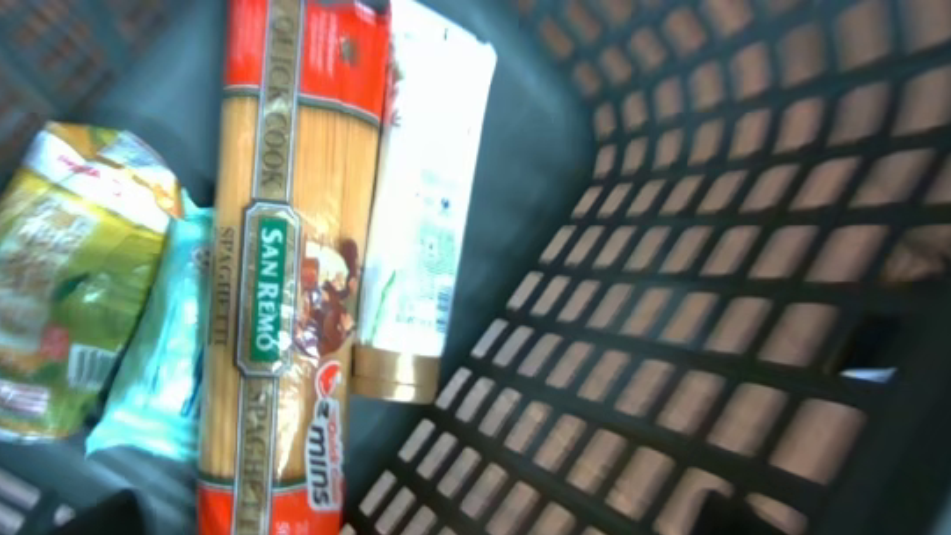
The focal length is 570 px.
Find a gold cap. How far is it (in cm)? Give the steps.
Location: (392, 377)
Endpoints: (353, 369), (436, 383)
Apparent span = sqrt((436 - 353)**2 + (383 - 369)**2) = 84 px
Real span ~ 4.5 cm
Depth = focal length * real span / apparent span = 570 * 4.5 / 84 = 30.5 cm
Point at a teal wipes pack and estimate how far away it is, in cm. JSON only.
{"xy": [150, 421], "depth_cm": 27.4}
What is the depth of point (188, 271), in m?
0.27
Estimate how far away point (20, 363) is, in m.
0.24
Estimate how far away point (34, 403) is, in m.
0.24
